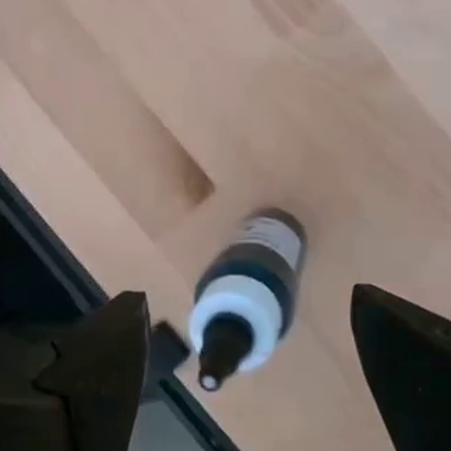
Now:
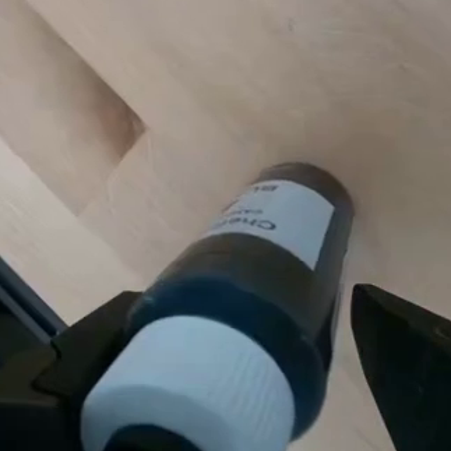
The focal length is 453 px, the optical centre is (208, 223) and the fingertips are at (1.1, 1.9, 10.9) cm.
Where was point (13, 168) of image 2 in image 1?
[108, 206]
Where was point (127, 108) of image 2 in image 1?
[204, 177]
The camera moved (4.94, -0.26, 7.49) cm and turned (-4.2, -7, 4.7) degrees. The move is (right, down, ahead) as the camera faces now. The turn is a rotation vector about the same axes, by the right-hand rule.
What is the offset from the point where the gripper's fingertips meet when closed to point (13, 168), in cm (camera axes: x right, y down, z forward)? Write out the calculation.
In image 1: (108, 206)
Lens distortion: small
Corrected for the turn = (108, 206) rotated by (4.2, 7, -4.7) degrees = (162, 179)
Parallax in x = 162 - 13 = 149 px
Pixels from centre = 162 - 208 = -46 px
Depth = (focal length * move right - pixels from centre * move ahead) / parallax = (453 * 4.94 - (-46) * 7.49) / 149 = (2237.82 - (-344.54)) / 149 = 2582.36 / 149 = 17.3 cm
Right of the camera = (x - centre x) * depth / focal length = (13 - 208) * 17.3 / 453 = -7.4 cm
Down from the camera = (y - centre y) * depth / focal length = (168 - 223) * 17.3 / 453 = -2.1 cm
From the fingertips = (right, down, depth) - fingertips = (-7.4, -2.1, 17.3) - (1.1, 1.9, 10.9) = (-8.5, -4.0, 6.4) cm
If I closed now, would that point be between the fingertips? no
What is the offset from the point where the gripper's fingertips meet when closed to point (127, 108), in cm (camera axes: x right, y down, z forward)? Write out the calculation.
In image 1: (204, 177)
Lens distortion: small
Corrected for the turn = (204, 177) rotated by (4.2, 7, -4.7) degrees = (255, 141)
Parallax in x = 255 - 127 = 128 px
Pixels from centre = 255 - 208 = 47 px
Depth = (focal length * move right - pixels from centre * move ahead) / parallax = (453 * 4.94 - 47 * 7.49) / 128 = (2237.82 - 352.03) / 128 = 1885.79 / 128 = 14.7 cm
Right of the camera = (x - centre x) * depth / focal length = (127 - 208) * 14.7 / 453 = -2.6 cm
Down from the camera = (y - centre y) * depth / focal length = (108 - 223) * 14.7 / 453 = -3.7 cm
From the fingertips = (right, down, depth) - fingertips = (-2.6, -3.7, 14.7) - (1.1, 1.9, 10.9) = (-3.7, -5.6, 3.8) cm
If I closed now, would that point be between the fingertips? no
